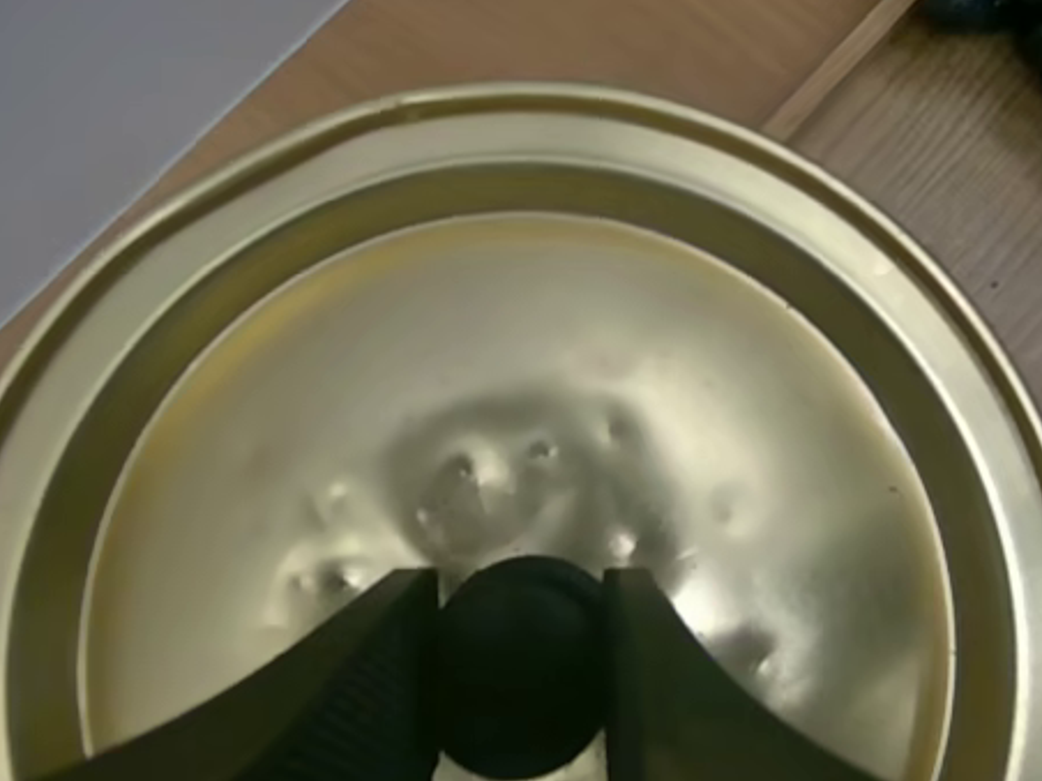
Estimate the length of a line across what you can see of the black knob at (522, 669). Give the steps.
Real span ~ 2.8 cm
Edges: (522, 558), (522, 779)
Apparent span = 779 - 558 = 221 px
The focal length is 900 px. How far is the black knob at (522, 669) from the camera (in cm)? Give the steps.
Depth = focal length * real span / apparent span = 900 * 2.8 / 221 = 11.4 cm
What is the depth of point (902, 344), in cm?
13.8
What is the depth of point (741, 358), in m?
0.144
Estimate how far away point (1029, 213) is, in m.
0.282
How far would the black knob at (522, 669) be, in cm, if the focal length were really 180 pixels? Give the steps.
Depth = focal length * real span / apparent span = 180 * 2.8 / 221 = 2.3 cm
